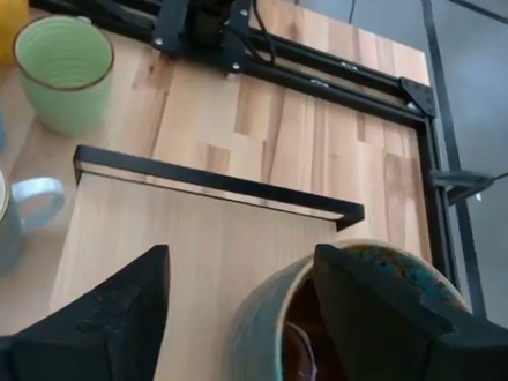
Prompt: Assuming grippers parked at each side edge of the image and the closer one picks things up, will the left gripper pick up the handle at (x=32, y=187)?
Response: Yes.

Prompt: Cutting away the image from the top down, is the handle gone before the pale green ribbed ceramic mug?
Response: No.

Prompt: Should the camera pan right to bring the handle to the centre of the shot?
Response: No.

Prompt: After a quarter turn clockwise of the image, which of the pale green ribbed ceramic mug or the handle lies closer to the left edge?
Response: The handle.

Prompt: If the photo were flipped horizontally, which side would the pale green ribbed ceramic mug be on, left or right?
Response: Right.

